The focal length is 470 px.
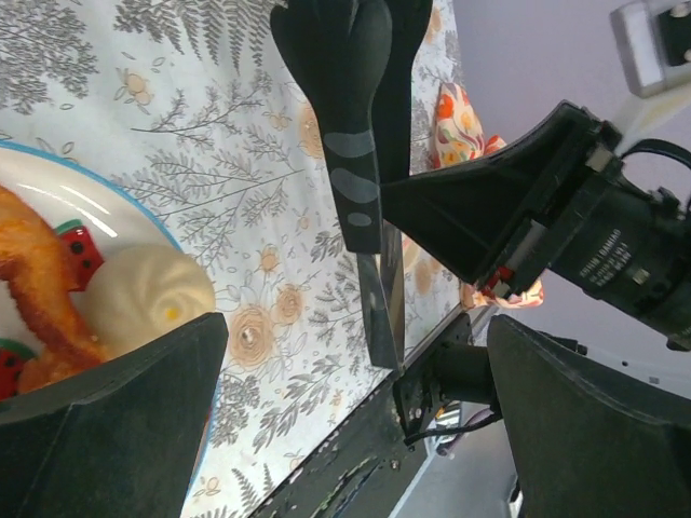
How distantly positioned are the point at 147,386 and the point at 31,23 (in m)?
0.202

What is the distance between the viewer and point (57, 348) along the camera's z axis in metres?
0.175

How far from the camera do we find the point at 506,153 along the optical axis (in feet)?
0.763

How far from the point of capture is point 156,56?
262 millimetres

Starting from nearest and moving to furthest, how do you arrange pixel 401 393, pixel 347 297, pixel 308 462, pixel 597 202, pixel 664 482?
pixel 664 482 < pixel 597 202 < pixel 308 462 < pixel 347 297 < pixel 401 393

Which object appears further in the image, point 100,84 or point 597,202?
point 100,84

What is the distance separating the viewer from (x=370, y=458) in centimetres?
41.7

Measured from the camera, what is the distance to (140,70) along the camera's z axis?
25.4 cm

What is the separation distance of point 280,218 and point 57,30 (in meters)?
0.165

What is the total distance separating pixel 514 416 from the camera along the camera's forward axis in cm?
12.0

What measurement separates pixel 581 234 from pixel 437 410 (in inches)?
13.56

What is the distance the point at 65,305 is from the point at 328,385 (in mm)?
229

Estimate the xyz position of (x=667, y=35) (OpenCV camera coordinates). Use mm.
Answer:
(131, -91, 182)

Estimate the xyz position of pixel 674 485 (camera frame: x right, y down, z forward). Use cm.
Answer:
(4.4, 3.0, 5.9)

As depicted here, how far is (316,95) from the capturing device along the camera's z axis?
17.8 centimetres

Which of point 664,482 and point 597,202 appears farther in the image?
point 597,202

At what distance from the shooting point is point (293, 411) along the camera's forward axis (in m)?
0.339
